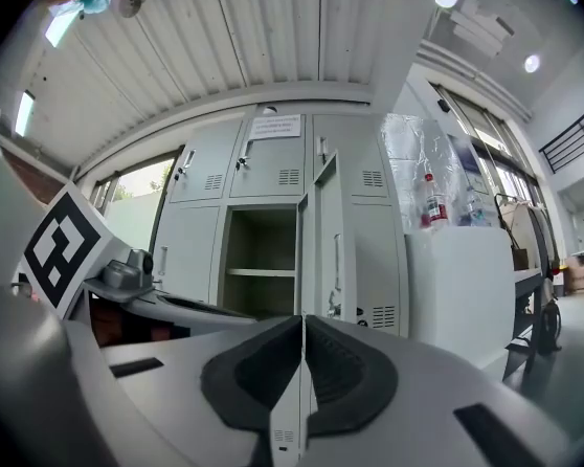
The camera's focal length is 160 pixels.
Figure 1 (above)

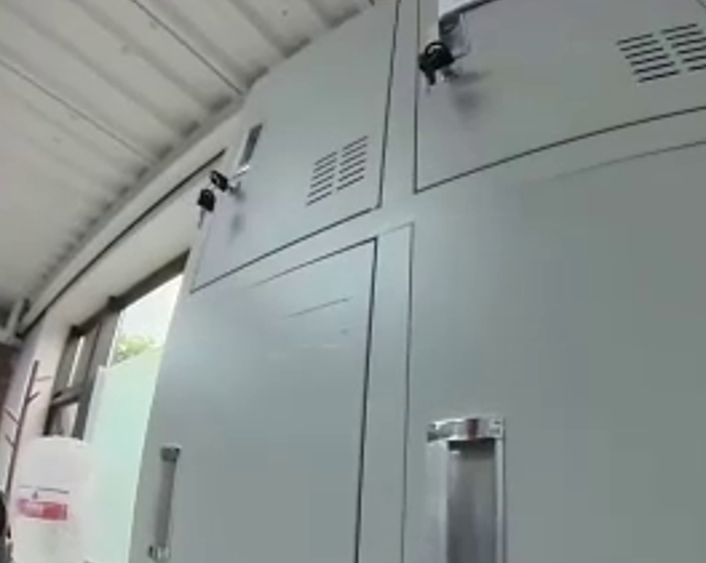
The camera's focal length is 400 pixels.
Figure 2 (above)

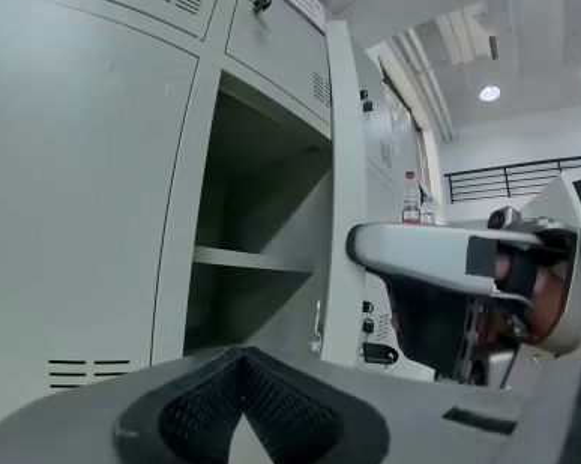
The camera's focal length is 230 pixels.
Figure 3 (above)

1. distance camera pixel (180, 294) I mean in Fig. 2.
477 mm
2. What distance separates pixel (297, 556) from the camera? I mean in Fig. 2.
211 mm
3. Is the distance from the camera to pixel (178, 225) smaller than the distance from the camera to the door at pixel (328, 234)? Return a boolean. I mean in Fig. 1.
False
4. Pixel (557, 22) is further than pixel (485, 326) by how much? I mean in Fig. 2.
103 mm
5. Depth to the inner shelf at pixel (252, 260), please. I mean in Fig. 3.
263 mm
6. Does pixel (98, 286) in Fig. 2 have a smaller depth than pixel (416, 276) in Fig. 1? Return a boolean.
False
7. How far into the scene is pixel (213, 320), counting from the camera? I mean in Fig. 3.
614 mm
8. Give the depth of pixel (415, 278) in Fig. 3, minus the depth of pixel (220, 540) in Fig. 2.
-141 mm
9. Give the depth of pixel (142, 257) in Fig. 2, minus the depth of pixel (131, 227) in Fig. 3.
2395 mm
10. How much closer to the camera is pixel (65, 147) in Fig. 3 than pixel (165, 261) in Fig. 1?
385 mm
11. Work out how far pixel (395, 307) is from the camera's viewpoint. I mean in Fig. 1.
378 mm
